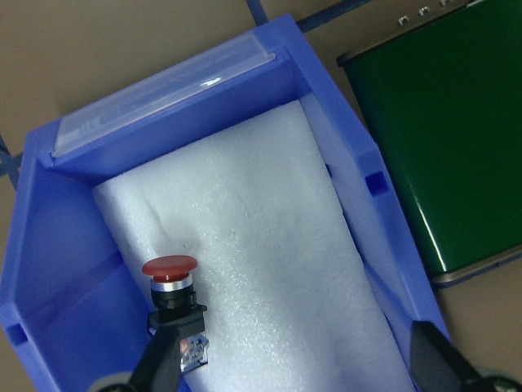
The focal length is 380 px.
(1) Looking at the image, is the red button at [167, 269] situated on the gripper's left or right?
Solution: left
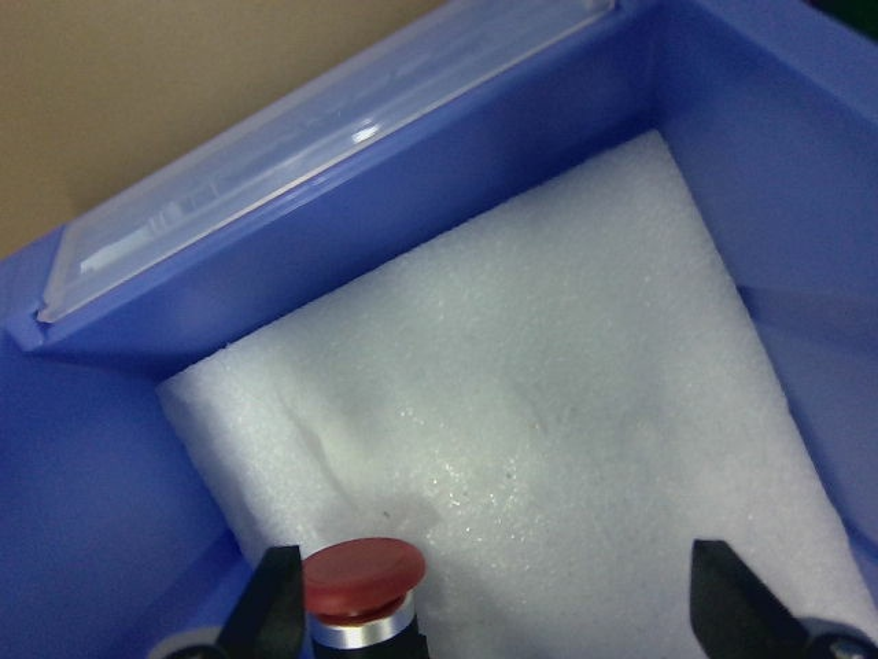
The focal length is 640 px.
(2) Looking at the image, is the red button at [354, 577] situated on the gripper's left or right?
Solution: left
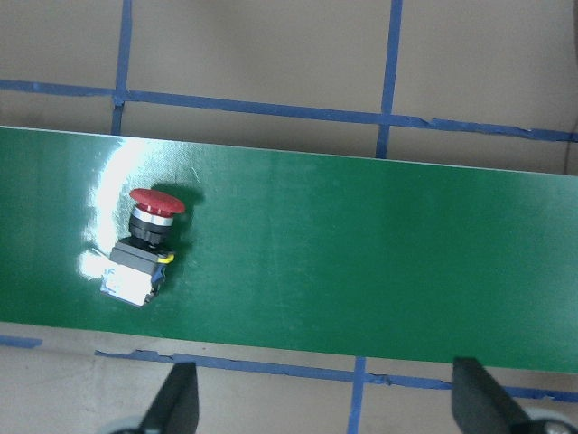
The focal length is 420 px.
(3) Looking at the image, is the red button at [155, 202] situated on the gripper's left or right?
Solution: left
